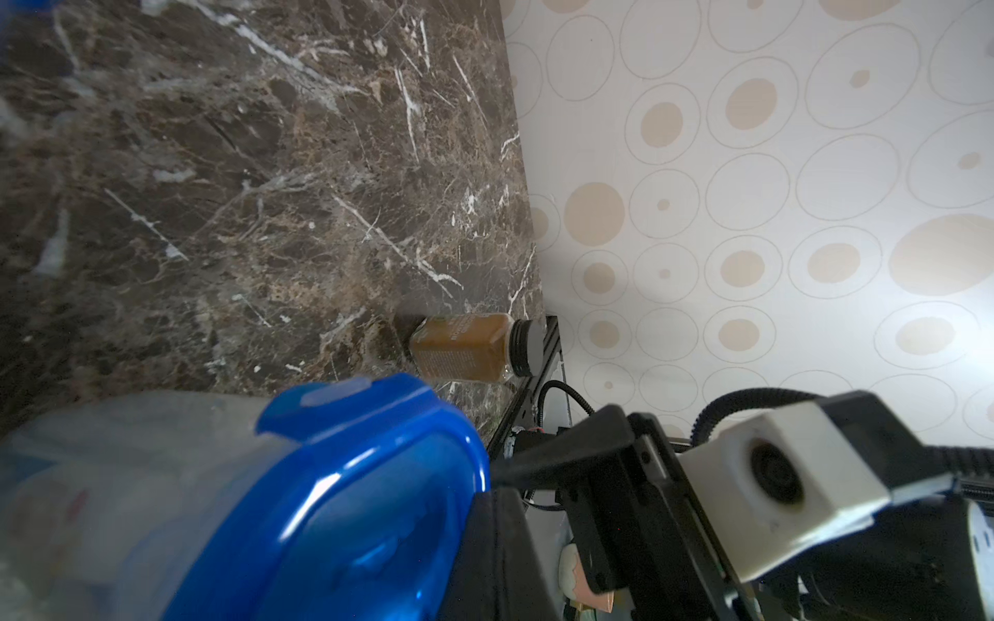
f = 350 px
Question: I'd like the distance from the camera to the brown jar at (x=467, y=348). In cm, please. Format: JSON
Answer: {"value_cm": 27}

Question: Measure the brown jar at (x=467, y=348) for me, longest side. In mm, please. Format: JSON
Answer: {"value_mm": 111}

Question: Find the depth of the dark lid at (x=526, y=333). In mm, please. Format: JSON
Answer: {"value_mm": 260}

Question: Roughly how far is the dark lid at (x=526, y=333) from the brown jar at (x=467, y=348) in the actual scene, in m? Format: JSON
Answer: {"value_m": 0.05}

